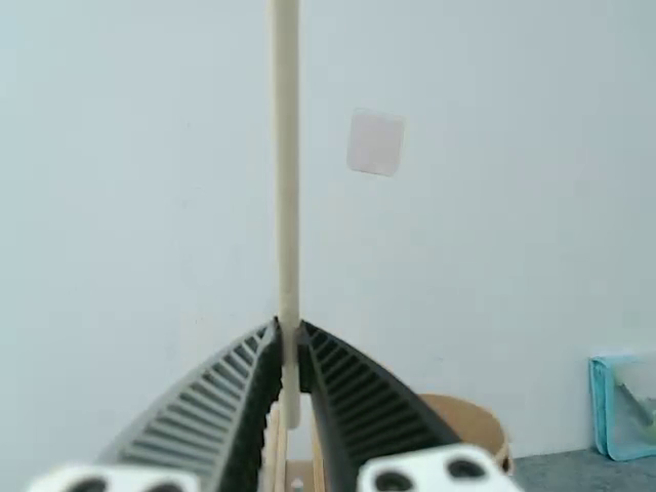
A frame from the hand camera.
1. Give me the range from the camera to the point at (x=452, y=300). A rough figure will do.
Around 51 cm
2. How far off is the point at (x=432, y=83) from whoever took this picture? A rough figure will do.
Around 47 cm
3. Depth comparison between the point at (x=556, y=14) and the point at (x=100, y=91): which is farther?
The point at (x=556, y=14)
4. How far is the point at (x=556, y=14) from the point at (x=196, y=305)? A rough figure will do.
Around 47 cm
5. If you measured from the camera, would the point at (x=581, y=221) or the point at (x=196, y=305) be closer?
The point at (x=196, y=305)
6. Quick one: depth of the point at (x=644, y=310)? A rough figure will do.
Around 57 cm
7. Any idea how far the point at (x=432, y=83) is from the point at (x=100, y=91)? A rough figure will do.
Around 31 cm
